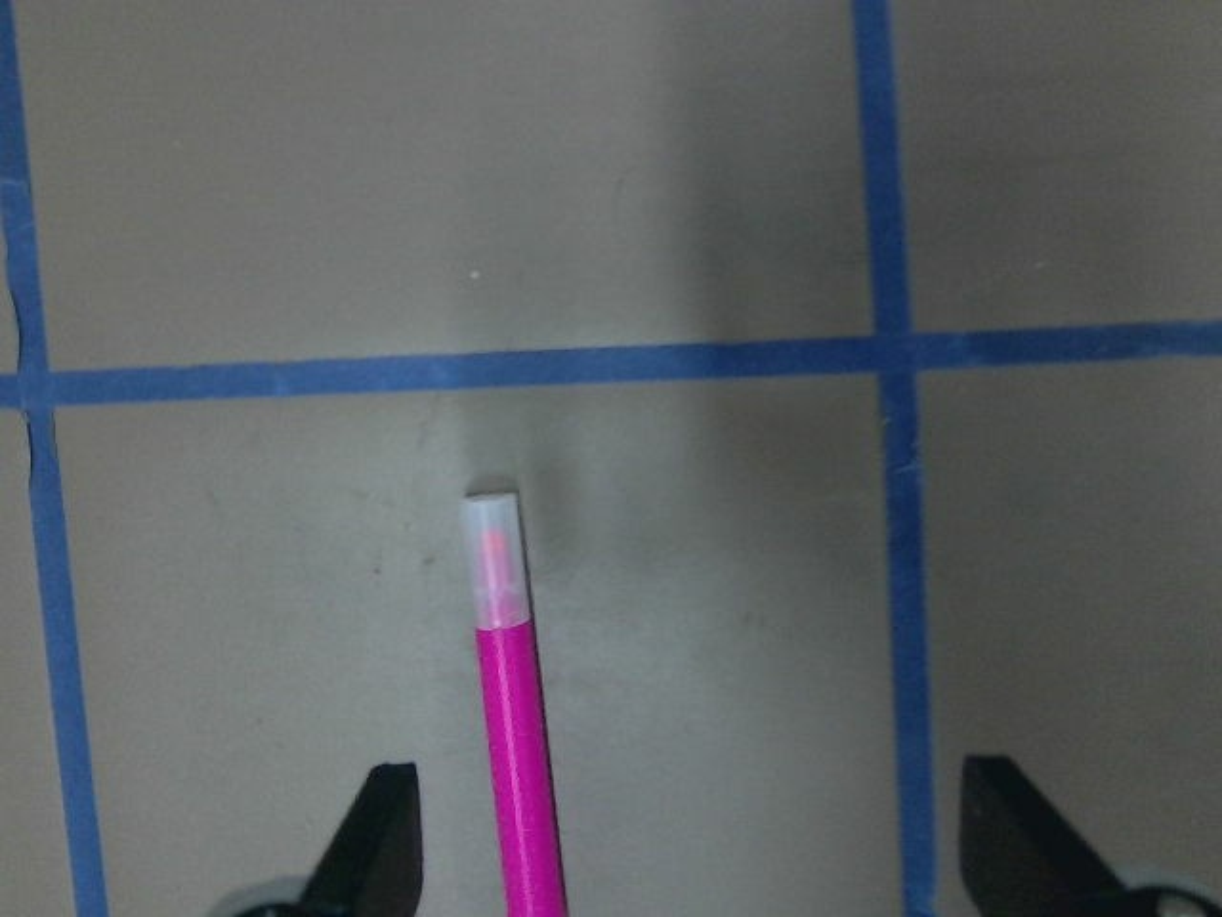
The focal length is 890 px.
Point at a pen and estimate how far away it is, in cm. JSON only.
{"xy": [516, 765], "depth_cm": 23.6}
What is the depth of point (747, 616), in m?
0.238
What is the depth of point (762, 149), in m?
0.225
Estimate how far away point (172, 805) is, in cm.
25.6
